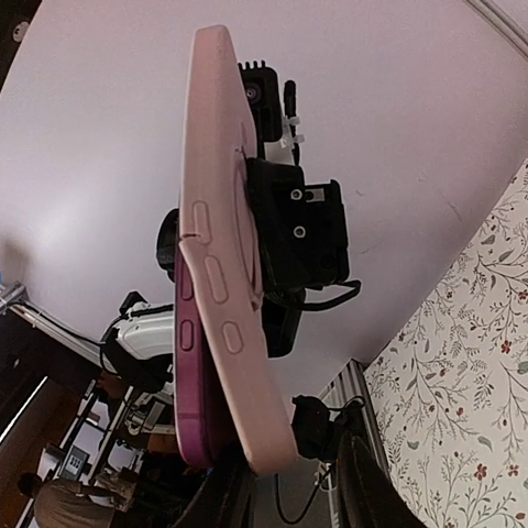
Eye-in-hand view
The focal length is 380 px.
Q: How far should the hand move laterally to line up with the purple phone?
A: 20 mm left
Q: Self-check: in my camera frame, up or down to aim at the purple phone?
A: Up
